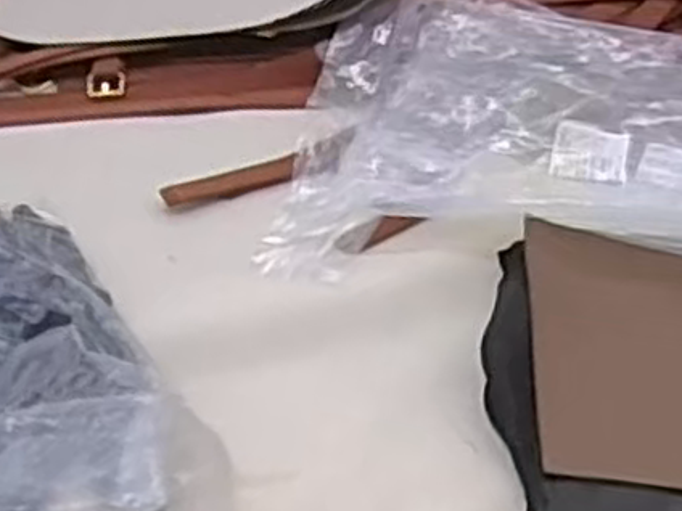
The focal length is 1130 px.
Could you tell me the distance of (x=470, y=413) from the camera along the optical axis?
491 mm

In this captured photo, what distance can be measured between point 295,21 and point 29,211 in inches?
8.55

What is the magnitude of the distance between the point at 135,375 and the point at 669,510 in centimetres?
21.2

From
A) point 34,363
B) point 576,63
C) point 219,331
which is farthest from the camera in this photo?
point 576,63

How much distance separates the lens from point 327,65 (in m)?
0.668

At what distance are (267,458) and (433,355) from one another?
0.329 ft

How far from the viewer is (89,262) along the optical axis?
1.852 feet

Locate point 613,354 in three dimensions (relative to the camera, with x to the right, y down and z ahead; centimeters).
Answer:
(13.4, 4.9, 56.0)

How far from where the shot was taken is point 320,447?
46.3 centimetres

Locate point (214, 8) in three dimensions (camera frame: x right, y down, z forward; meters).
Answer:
(-0.091, -0.178, 0.807)

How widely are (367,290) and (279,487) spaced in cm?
13.7

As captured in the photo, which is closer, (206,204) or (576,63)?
(206,204)

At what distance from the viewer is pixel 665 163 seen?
623mm

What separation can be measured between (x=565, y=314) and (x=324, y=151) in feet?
0.515

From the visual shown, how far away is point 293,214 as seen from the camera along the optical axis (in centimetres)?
58.7

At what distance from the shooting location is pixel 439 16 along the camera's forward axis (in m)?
0.680

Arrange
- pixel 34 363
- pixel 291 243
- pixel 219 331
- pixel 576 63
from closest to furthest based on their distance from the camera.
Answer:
pixel 34 363, pixel 219 331, pixel 291 243, pixel 576 63

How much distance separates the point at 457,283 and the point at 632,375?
9.9 centimetres

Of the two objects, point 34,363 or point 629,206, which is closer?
point 34,363

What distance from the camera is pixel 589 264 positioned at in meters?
0.550

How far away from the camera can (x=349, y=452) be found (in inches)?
18.35

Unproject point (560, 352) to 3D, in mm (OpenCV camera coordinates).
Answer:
(108, 48, 556)
